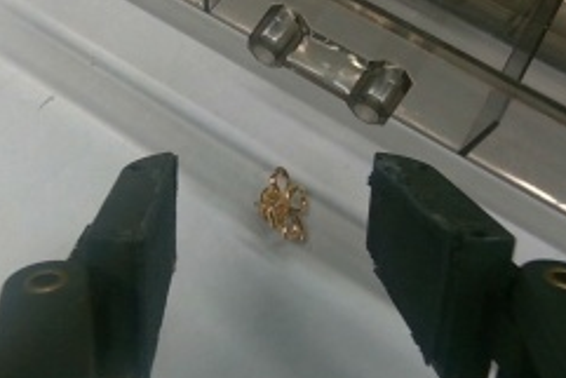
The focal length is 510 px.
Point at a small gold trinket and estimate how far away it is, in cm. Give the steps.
Location: (283, 203)
Edges: (267, 187), (306, 231)
Size in pixels = √((306 − 267)² + (231 − 187)²) = 59 px
True size ≈ 1.6 cm
Distance = focal length × true size ÷ size in pixels = 510 × 1.6 ÷ 59 = 13.8 cm
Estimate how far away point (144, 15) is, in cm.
17.1
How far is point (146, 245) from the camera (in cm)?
7.2
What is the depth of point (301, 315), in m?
0.131
